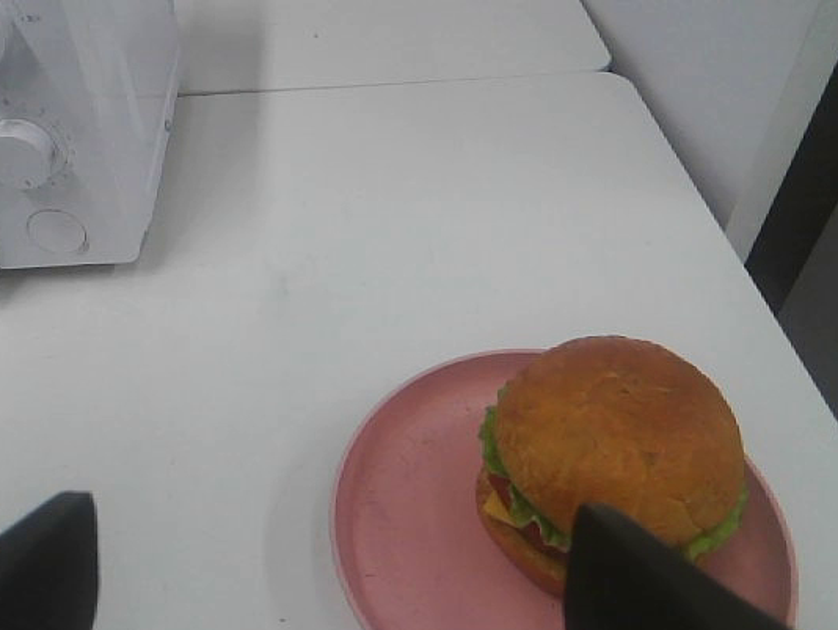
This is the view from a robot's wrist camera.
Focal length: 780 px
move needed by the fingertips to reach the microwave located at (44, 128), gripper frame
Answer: 160 millimeters to the left, 30 millimeters up and 365 millimeters forward
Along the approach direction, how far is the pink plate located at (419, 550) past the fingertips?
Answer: 197 millimeters
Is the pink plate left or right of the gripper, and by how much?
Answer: 40 millimeters to the right
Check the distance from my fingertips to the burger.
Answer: 195 millimeters
